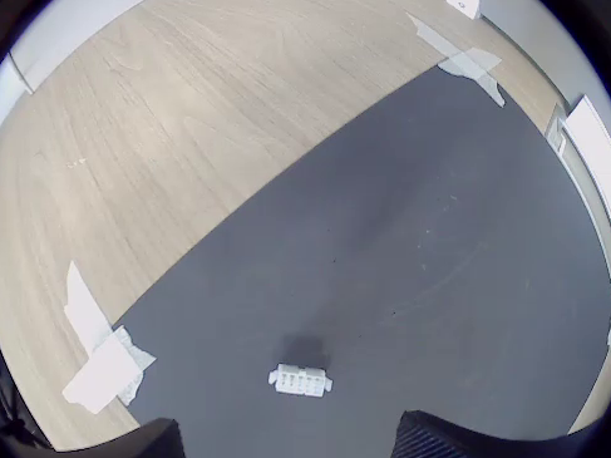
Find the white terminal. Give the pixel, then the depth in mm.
(300, 379), 158 millimeters
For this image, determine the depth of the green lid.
No green lid in view, so I can't say.
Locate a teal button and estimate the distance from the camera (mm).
No teal button in view, so I can't say.
